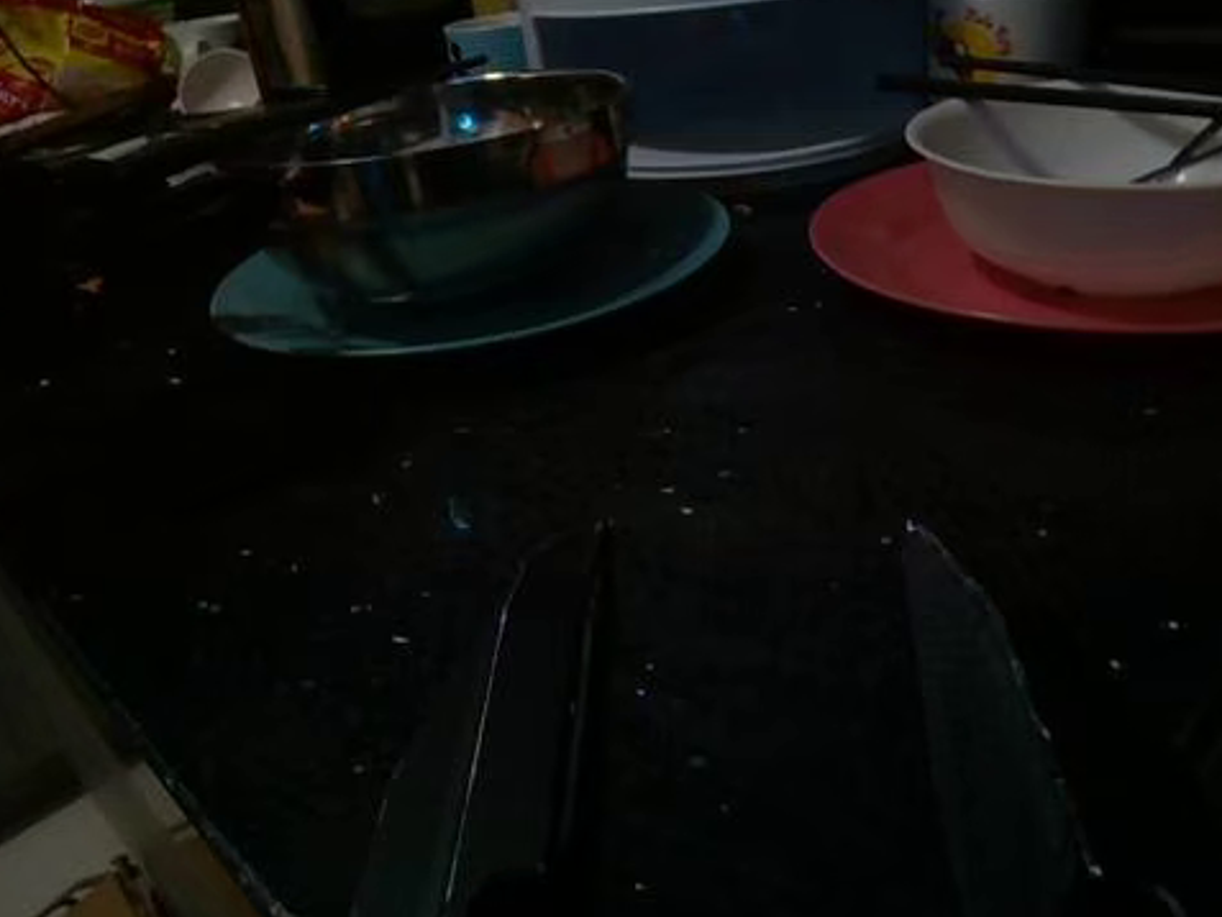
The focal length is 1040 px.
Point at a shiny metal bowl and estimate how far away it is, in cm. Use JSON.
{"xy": [439, 190], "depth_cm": 36.9}
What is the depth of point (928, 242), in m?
0.43
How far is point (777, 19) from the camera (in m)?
0.52
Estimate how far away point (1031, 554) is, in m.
0.25
